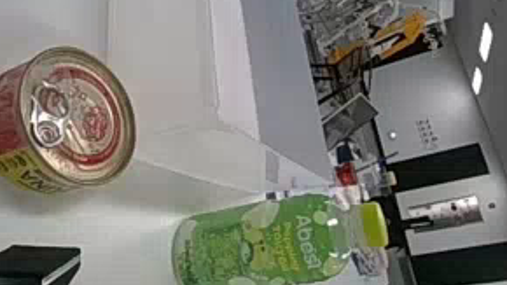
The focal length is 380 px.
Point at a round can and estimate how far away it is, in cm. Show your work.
Pixel: (56, 119)
Edge pixels: (26, 64), (87, 186)
Apparent size = √((87 − 26)² + (186 − 64)²) = 136 px
Real size ≈ 6.7 cm
Distance = focal length × real size ÷ apparent size = 380 × 6.7 ÷ 136 = 18.7 cm
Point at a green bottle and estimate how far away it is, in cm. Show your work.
Pixel: (268, 245)
Edge pixels: (174, 262), (384, 224)
Apparent size = √((384 − 174)² + (262 − 224)²) = 213 px
Real size ≈ 15.4 cm
Distance = focal length × real size ÷ apparent size = 380 × 15.4 ÷ 213 = 27.5 cm
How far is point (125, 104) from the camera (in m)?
0.238
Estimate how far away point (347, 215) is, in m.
0.264
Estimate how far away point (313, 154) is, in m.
0.471
